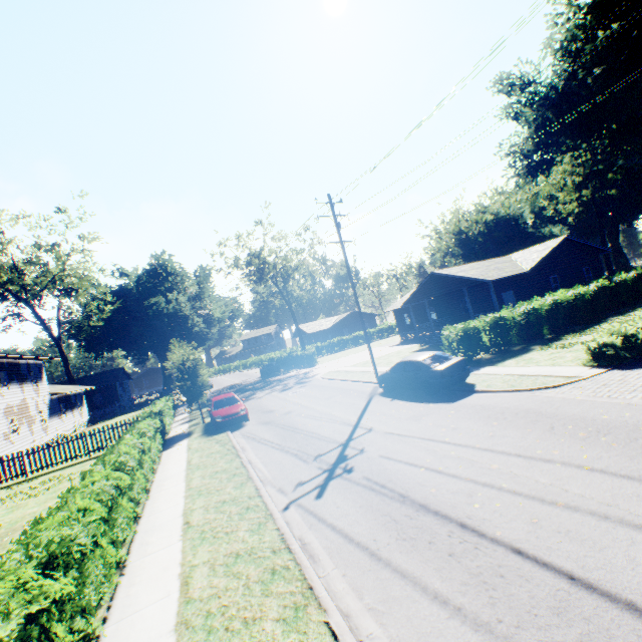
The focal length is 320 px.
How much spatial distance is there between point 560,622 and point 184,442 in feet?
54.7

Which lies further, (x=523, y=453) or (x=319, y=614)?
(x=523, y=453)

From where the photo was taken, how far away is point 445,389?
14.2 m

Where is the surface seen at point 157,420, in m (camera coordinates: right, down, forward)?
(-8.12, 4.97, 16.00)

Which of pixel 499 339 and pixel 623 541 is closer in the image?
pixel 623 541

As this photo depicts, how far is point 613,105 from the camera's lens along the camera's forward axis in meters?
30.5

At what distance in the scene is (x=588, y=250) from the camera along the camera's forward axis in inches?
1194

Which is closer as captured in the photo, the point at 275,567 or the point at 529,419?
the point at 275,567

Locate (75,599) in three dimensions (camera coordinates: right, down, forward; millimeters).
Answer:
(-3677, 4173, 4812)

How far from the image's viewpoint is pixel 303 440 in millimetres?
12273

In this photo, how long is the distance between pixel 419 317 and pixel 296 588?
38120 millimetres

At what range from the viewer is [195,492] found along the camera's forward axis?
32.0ft

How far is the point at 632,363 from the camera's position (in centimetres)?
1129

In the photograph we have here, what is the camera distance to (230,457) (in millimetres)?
12188

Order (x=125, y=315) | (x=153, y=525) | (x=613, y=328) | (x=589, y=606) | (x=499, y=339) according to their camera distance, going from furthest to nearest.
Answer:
1. (x=125, y=315)
2. (x=499, y=339)
3. (x=613, y=328)
4. (x=153, y=525)
5. (x=589, y=606)

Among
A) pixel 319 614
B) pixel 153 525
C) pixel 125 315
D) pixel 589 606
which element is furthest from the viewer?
pixel 125 315

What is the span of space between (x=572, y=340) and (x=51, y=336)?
180 feet

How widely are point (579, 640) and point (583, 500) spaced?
8.55 feet

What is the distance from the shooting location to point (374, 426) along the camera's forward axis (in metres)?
11.7

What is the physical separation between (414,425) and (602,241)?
191 ft

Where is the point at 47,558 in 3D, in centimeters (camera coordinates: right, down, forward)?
(-396, 343, 464)

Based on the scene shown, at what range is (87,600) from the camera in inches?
195

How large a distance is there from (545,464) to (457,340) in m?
12.0
